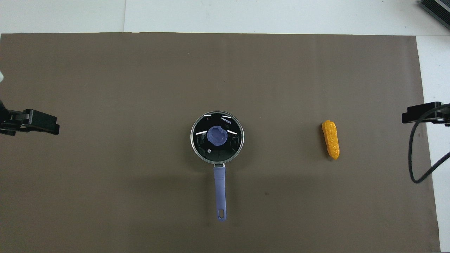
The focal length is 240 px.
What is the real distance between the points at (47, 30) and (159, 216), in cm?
83.3
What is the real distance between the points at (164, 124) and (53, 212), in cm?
47.5
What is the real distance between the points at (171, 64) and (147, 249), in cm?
66.4
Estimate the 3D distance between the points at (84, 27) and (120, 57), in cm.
19.5
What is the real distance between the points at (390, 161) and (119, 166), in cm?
96.7
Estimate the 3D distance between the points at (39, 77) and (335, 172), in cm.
114.0
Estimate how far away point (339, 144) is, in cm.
87.3
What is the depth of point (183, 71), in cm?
90.5
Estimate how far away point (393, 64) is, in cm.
92.4
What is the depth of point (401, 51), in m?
0.927
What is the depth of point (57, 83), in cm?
89.5
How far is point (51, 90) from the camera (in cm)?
89.4
